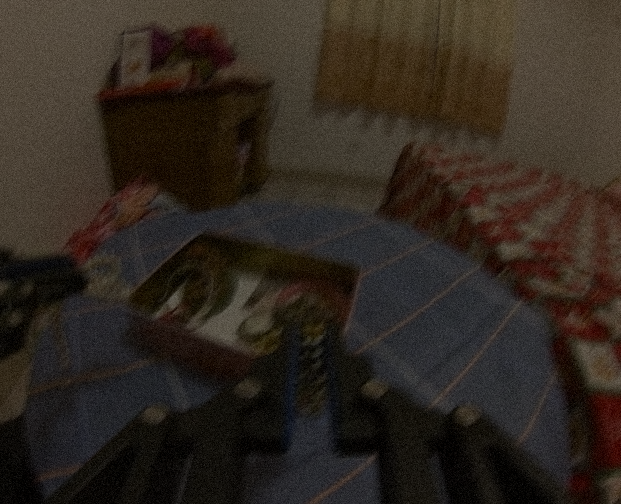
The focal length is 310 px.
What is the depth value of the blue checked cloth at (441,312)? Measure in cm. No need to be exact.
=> Approximately 33 centimeters.
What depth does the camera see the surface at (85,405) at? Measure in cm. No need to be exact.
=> It's roughly 18 centimeters from the lens.
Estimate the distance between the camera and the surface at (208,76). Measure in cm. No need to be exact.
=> Roughly 134 centimeters from the viewpoint.
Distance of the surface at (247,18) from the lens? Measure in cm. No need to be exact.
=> It's about 173 centimeters away.
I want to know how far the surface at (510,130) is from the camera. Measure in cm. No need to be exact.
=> Close to 197 centimeters.
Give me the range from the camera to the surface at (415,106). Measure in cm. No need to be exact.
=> Maybe 195 centimeters.
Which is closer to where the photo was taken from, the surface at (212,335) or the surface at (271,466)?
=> Closer: the surface at (271,466)
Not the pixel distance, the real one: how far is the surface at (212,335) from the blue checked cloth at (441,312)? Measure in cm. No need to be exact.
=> 26 centimeters or so.
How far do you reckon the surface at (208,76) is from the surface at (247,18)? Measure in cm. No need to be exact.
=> Roughly 91 centimeters.
